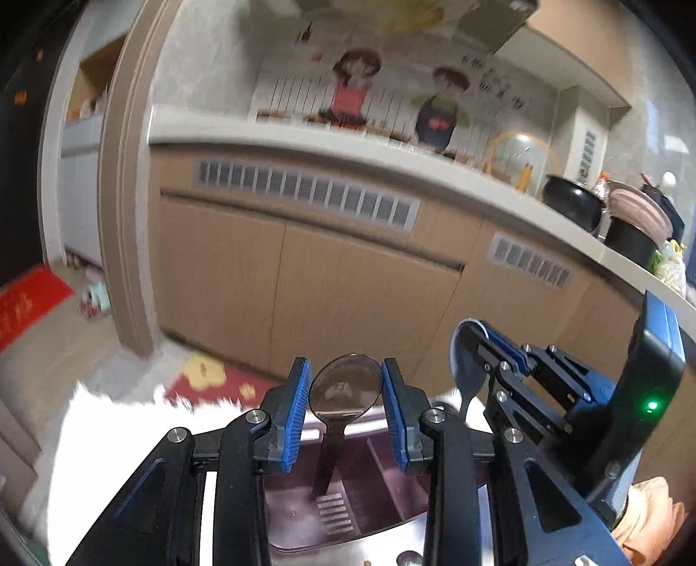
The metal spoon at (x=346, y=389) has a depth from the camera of 113 mm.
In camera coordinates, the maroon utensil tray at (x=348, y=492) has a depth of 207 mm.
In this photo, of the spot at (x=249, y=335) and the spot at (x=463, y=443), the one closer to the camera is the spot at (x=463, y=443).
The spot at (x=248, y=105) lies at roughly 958 mm from the camera.
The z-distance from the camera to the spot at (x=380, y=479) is 166 mm.
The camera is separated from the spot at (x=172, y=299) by 805 mm.
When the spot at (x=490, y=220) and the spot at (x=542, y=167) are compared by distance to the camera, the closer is the spot at (x=490, y=220).
